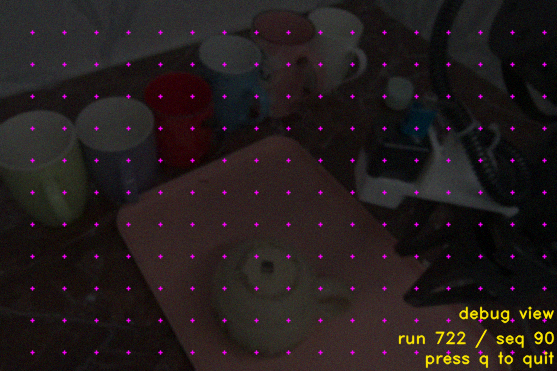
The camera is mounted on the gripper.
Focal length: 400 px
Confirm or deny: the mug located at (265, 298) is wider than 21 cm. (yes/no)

No.

